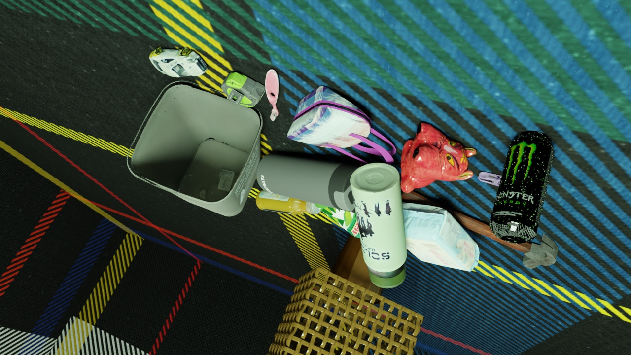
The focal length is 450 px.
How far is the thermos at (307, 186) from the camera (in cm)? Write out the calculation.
Opposite edges: (256, 173), (351, 189)
Actual size across the view: about 18.0 cm
Size in the image = sqrt((351 - 256)^2 + (189 - 173)^2) = 96 px
Depth = focal length * actual size / size in the image = 450 * 18.0 / 96 = 84.4 cm
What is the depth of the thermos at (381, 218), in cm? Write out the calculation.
Opposite edges: (372, 162), (386, 288)
Actual size across the view: about 21.1 cm
Size in the image = sqrt((386 - 372)^2 + (288 - 162)^2) = 127 px
Depth = focal length * actual size / size in the image = 450 * 21.1 / 127 = 74.8 cm
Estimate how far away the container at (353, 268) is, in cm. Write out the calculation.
Opposite edges: (333, 266), (382, 290)
Actual size across the view: about 12.6 cm
Size in the image = sqrt((382 - 333)^2 + (290 - 266)^2) = 55 px
Depth = focal length * actual size / size in the image = 450 * 12.6 / 55 = 103.1 cm
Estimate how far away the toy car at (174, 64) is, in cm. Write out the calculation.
Opposite edges: (150, 62), (206, 63)
Actual size across the view: about 9.0 cm
Size in the image = sqrt((206 - 150)^2 + (63 - 62)^2) = 56 px
Depth = focal length * actual size / size in the image = 450 * 9.0 / 56 = 72.3 cm
